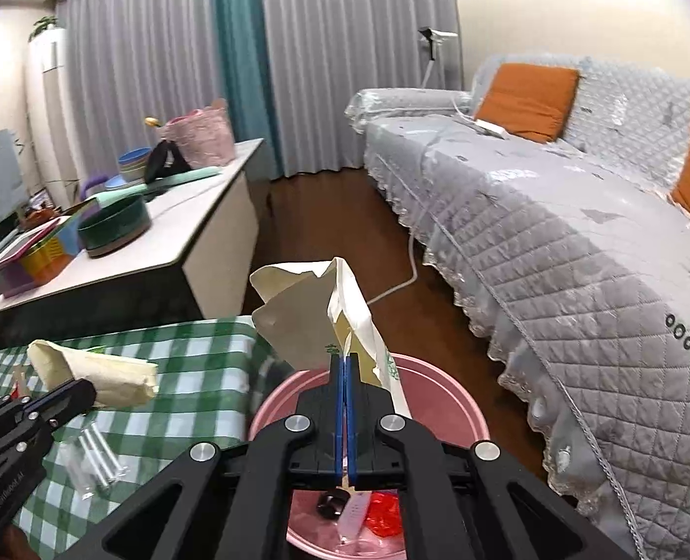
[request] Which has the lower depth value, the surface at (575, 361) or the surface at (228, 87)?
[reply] the surface at (575, 361)
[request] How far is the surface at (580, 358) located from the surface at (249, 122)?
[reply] 6.8 feet
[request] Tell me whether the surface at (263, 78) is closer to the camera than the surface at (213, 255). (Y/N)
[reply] N
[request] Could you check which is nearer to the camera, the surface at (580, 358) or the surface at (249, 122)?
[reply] the surface at (580, 358)
